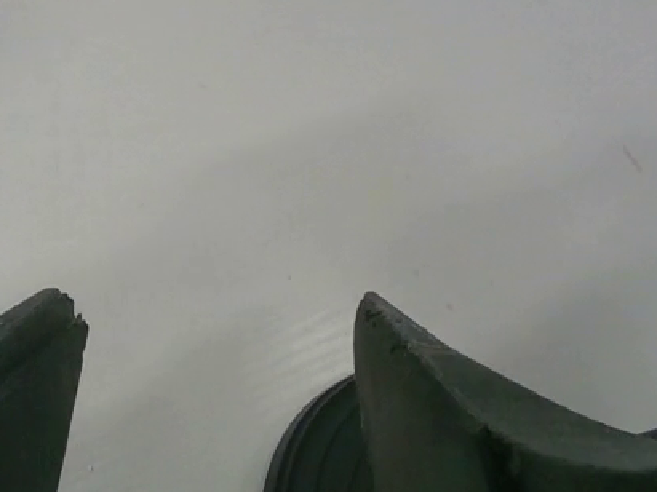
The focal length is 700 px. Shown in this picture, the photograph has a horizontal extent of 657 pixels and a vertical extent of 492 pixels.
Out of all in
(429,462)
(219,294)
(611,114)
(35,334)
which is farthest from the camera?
(611,114)

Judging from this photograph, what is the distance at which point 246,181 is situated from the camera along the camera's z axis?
0.280m

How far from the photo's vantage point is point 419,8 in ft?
1.251

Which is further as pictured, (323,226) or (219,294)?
(323,226)

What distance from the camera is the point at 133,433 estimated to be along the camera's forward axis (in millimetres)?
215

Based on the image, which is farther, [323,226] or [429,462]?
[323,226]

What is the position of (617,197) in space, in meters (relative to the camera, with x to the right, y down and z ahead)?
(0.140, -0.024, 0.361)

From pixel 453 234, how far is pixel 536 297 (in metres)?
0.043

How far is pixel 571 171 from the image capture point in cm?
35.8

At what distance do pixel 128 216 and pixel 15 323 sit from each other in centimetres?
14.3

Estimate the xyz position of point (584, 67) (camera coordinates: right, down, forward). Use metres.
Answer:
(0.142, -0.101, 0.408)

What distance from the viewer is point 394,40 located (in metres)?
0.359

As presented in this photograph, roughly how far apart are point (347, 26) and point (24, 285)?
21.0 centimetres

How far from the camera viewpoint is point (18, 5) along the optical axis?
0.917ft

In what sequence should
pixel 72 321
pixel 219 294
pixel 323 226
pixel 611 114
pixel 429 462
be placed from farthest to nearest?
pixel 611 114, pixel 323 226, pixel 219 294, pixel 72 321, pixel 429 462

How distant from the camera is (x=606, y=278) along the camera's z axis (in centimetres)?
33.0

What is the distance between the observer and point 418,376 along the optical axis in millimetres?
98

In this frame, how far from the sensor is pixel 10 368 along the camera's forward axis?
0.329 ft

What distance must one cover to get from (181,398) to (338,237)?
9.4cm

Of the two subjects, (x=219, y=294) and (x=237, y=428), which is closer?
(x=237, y=428)

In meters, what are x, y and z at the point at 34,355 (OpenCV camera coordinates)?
(-0.050, 0.019, 0.112)

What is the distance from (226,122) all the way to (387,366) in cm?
19.7

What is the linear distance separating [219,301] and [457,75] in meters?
0.188
